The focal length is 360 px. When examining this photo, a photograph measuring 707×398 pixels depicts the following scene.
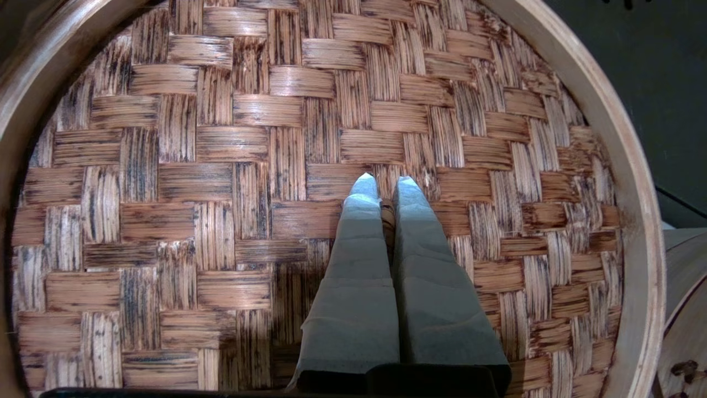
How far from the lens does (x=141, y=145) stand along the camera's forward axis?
118 millimetres

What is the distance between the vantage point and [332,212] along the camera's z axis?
12.7 centimetres

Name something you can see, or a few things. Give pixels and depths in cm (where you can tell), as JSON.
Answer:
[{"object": "small brown loop knob", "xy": [389, 212]}, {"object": "lid", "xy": [221, 182], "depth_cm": 12.0}]

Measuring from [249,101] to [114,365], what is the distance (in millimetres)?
96

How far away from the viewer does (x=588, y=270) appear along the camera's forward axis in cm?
15.3

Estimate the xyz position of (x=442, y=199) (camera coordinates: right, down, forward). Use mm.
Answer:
(34, -1, 138)

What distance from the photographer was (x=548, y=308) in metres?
0.15

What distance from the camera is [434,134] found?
14.1 centimetres

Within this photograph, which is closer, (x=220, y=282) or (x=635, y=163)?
(x=220, y=282)

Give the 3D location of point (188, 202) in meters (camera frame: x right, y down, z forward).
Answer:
(-0.055, -0.001, 0.118)

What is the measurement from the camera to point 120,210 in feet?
0.38

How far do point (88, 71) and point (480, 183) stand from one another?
0.15 meters

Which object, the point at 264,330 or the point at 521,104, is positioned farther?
the point at 521,104

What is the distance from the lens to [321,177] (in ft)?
0.42

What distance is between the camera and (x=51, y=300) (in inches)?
4.35

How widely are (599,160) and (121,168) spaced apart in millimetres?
192
